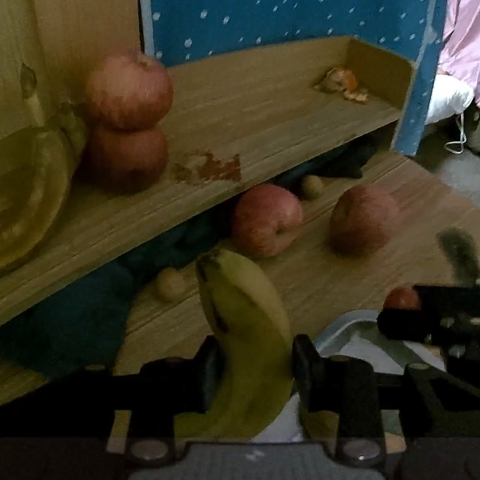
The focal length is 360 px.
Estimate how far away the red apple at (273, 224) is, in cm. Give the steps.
Physical span ≈ 6.1 cm
Opposite edges: (234, 211), (298, 233)
Span in pixels = sqrt((298 - 234)^2 + (233 - 211)^2) = 68 px
Distance = focal length * physical span / span in pixels = 360 * 6.1 / 68 = 32.3 cm
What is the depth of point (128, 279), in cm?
27.4
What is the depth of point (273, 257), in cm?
34.0
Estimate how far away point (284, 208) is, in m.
0.303
